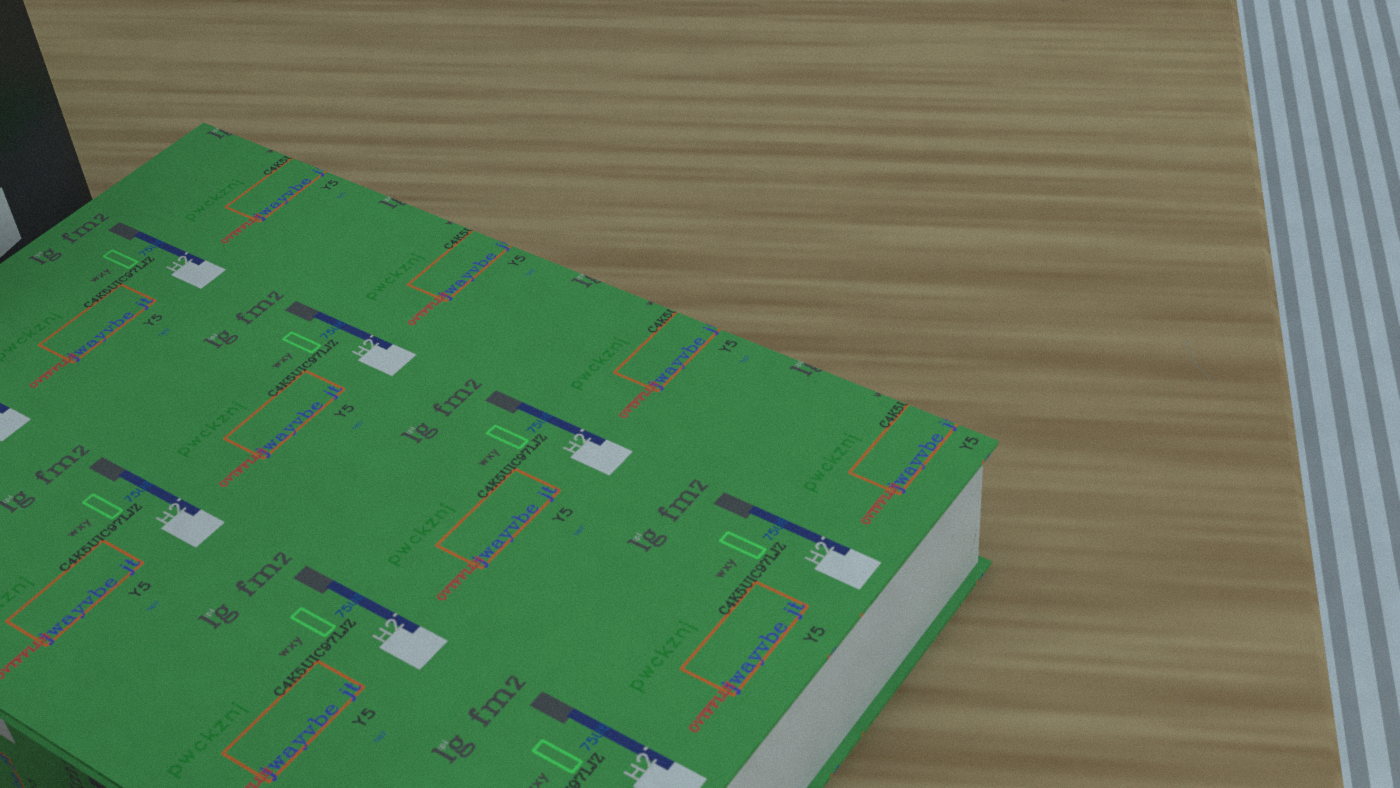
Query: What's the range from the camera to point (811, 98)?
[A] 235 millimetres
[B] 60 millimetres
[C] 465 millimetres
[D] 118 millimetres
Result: [C]
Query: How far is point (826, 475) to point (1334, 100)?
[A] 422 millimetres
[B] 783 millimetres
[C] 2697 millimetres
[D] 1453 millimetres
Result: [D]
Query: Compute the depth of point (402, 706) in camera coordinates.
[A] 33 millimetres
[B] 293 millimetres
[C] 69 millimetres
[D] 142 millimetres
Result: [B]
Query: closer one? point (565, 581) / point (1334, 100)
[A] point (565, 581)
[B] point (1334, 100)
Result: [A]
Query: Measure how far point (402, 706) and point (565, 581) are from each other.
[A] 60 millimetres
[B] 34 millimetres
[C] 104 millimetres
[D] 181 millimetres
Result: [B]
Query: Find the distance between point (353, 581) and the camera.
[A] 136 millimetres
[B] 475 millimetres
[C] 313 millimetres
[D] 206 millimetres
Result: [C]
